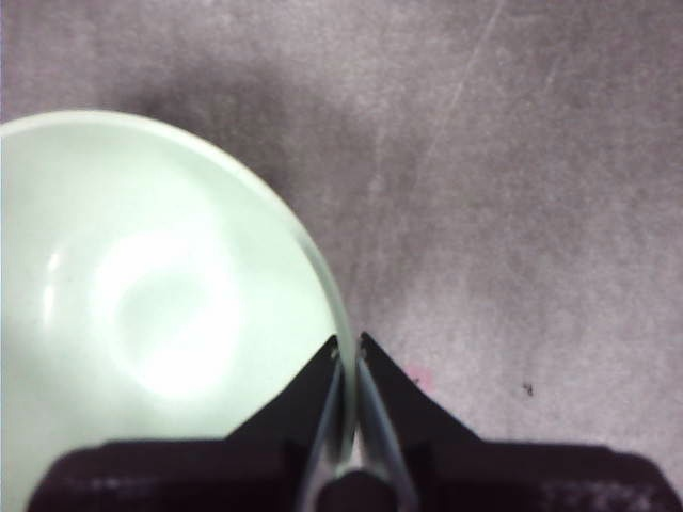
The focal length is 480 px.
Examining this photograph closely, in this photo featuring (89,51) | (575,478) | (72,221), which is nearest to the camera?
(575,478)

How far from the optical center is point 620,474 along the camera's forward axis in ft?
0.18

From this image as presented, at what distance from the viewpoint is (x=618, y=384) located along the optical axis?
160 millimetres

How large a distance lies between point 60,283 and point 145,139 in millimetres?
66

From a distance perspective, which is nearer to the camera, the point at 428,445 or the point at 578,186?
the point at 428,445

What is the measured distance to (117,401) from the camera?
167mm

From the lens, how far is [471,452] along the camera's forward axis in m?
0.06

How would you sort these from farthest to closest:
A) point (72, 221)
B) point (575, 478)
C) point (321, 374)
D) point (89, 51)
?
1. point (89, 51)
2. point (72, 221)
3. point (321, 374)
4. point (575, 478)

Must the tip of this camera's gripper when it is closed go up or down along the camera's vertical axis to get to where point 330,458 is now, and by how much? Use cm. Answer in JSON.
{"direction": "down", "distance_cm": 1.7}

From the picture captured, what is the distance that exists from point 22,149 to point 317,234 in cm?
8.8

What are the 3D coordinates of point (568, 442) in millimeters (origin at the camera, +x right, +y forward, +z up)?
(73, 163, -63)

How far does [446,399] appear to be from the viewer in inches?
6.55

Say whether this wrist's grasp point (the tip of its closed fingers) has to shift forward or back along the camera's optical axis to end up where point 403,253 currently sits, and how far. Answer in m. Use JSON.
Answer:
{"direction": "forward", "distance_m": 0.032}

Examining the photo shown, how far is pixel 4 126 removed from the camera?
117mm

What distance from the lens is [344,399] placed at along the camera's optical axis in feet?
0.38

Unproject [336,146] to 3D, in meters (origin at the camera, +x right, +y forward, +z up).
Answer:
(-0.005, 0.166, 0.037)

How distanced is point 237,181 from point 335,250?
4.8 cm

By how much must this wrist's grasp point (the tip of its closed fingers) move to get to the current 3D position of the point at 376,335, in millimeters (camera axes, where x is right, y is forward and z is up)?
(9, 34, -2)

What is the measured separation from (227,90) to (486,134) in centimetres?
9.0

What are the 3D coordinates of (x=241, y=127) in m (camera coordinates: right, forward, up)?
(-0.038, 0.169, 0.044)

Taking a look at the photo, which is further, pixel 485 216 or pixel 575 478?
pixel 485 216

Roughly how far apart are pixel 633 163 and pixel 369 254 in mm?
90

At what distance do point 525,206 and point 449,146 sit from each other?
0.106ft

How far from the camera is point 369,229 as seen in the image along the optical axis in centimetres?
16.6

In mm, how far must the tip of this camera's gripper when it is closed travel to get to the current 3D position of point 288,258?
32

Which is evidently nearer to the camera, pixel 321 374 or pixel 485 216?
pixel 321 374

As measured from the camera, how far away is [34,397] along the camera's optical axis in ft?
0.51
